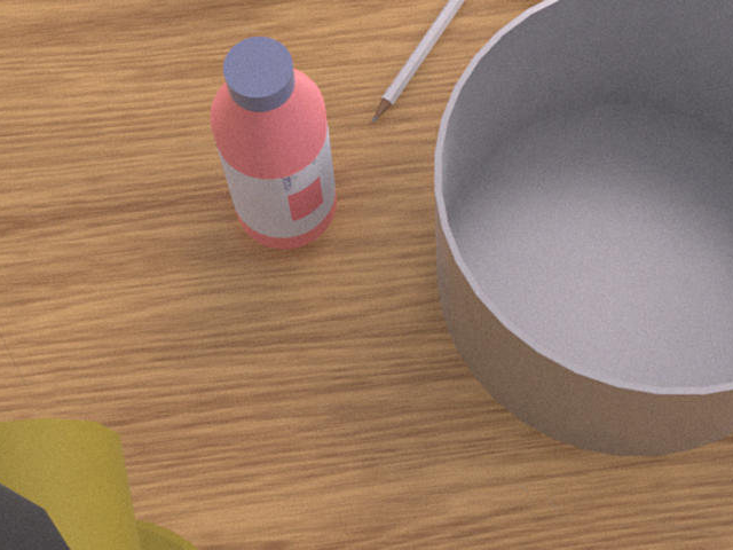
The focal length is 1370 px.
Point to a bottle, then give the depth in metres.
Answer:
(274, 146), 0.611 metres

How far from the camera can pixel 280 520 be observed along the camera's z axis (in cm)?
65.7

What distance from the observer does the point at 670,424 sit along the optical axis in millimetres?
602

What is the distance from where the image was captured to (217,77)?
74.7 cm

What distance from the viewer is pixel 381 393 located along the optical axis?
0.679m

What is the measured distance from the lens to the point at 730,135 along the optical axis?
2.356 feet

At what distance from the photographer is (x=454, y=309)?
0.640 m

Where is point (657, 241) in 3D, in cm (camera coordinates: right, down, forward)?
(14.9, -1.7, 69.9)

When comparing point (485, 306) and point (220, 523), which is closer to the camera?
point (485, 306)

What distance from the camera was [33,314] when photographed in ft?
2.296

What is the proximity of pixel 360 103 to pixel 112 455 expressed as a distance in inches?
12.51

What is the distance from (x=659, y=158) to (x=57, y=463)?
0.389m

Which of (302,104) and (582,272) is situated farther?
(582,272)

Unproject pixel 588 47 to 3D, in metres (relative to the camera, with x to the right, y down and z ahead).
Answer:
(0.109, -0.112, 0.673)

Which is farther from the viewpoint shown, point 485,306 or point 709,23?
point 709,23

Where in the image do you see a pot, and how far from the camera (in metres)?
(649, 217), 0.704 metres

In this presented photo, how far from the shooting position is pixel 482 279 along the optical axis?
0.695 metres

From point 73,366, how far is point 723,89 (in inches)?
13.97

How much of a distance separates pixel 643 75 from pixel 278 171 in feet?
0.671
